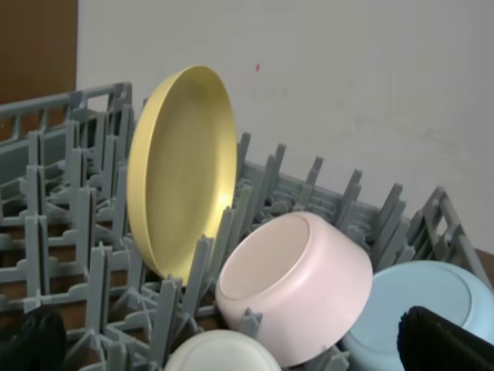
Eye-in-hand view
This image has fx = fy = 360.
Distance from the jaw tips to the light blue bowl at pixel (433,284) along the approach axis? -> 12.1 centimetres.
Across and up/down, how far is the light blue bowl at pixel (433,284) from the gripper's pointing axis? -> Right 13.9 centimetres / down 8.5 centimetres.
